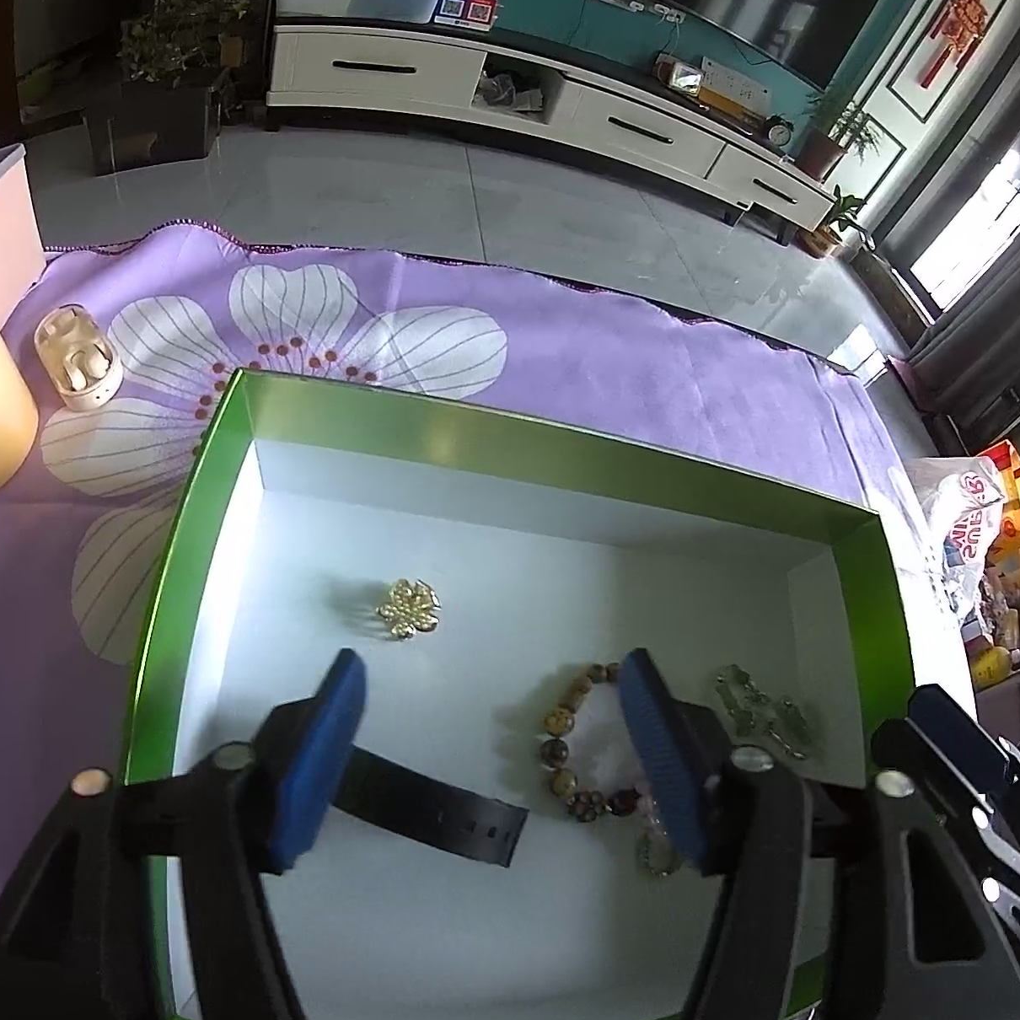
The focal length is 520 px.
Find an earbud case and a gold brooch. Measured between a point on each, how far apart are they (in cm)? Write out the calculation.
Earbud case: pixel (78, 357), depth ≈ 18.4 cm
Gold brooch: pixel (411, 610), depth ≈ 18.5 cm
Offset in the image plane ≈ 20.6 cm
Depth offset = 18.5 - 18.4 = 0.1 cm
Straight-line distance = √(offset in the image plane² + depth offset²) = √(20.6² + 0.1²) = 20.6 cm
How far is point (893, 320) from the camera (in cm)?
182.7
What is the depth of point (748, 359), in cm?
35.2
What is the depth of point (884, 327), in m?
1.781
